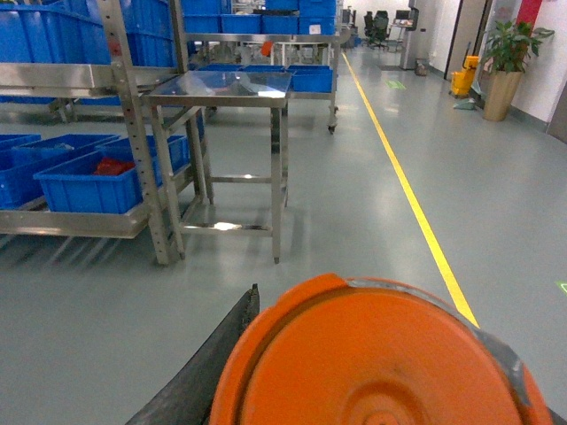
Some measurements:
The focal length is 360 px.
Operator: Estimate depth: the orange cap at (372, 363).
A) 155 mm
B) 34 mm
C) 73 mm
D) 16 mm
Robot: C) 73 mm
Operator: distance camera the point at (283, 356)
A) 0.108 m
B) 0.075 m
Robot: B) 0.075 m
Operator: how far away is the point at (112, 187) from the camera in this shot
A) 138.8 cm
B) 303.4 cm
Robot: A) 138.8 cm
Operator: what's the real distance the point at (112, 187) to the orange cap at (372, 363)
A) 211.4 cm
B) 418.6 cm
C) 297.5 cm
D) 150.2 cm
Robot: D) 150.2 cm
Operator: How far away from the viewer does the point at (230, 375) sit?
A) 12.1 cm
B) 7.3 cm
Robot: B) 7.3 cm
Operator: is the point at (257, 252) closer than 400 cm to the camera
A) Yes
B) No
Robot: A) Yes
